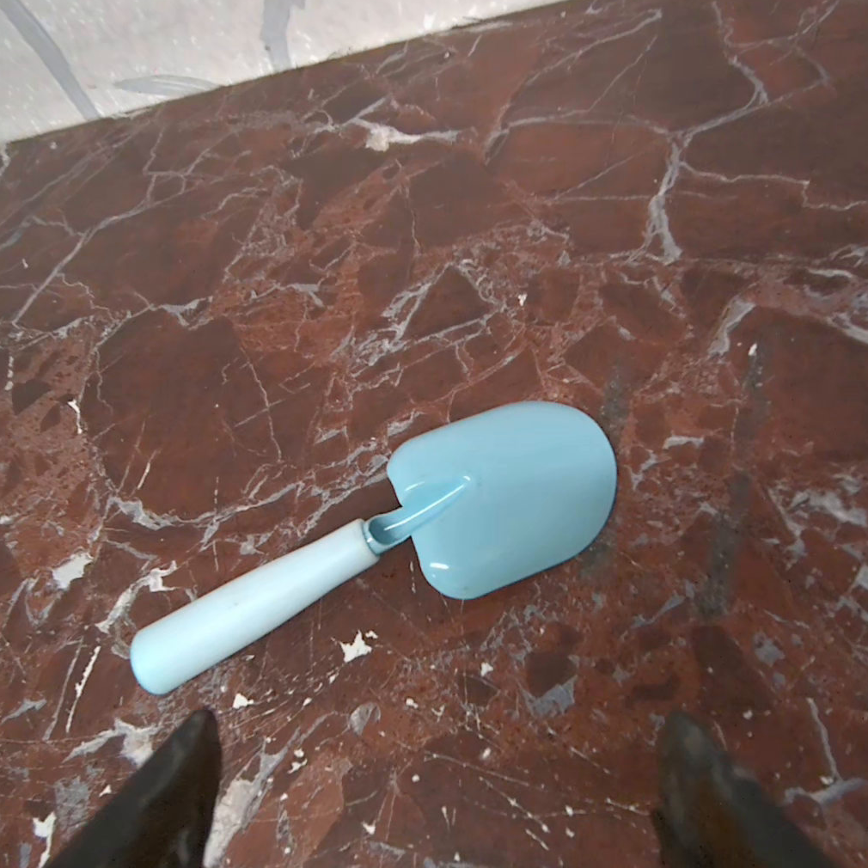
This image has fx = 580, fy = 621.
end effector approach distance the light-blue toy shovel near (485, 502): 0.119 m
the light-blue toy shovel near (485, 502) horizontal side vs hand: right
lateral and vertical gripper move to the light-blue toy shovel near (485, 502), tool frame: right: 0.023 m, down: 0.042 m
